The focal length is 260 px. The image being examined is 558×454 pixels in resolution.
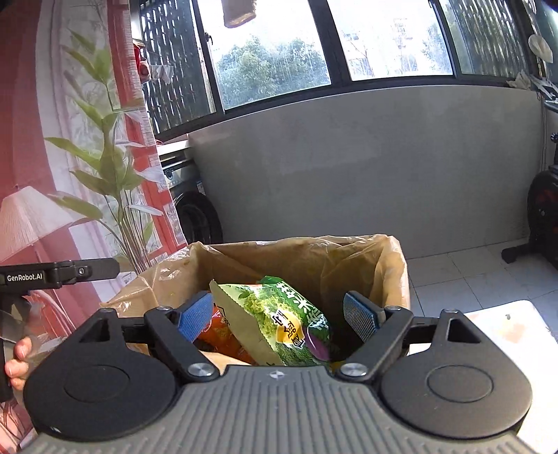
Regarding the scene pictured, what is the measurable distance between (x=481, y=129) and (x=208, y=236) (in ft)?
5.48

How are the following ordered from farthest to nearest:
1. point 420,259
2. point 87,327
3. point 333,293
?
point 420,259 > point 333,293 > point 87,327

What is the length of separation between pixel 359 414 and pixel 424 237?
1.58m

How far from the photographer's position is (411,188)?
127.5 centimetres

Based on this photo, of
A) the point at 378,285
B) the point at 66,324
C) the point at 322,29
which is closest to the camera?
the point at 378,285

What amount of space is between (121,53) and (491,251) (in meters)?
2.06

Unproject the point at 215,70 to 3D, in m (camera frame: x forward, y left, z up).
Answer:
(1.357, 0.375, 0.988)

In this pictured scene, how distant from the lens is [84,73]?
0.47 metres

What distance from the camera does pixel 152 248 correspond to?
2.399 ft

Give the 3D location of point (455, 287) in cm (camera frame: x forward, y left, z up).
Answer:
(108.5, -91.5, -29.0)

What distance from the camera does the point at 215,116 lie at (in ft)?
4.74

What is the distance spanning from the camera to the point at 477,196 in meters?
1.19

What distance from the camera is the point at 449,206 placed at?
49.61 inches

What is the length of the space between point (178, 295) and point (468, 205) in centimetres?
156.1

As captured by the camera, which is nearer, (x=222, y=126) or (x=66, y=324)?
(x=66, y=324)

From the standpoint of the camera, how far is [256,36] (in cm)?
123.3

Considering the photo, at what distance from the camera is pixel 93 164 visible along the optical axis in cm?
54.3

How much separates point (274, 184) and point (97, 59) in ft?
3.58

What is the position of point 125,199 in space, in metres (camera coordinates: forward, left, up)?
(0.644, 0.428, 0.089)

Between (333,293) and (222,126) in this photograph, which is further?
(222,126)

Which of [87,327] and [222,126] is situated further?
[222,126]

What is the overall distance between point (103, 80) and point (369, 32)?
4.495ft

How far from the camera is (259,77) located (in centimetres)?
134.2
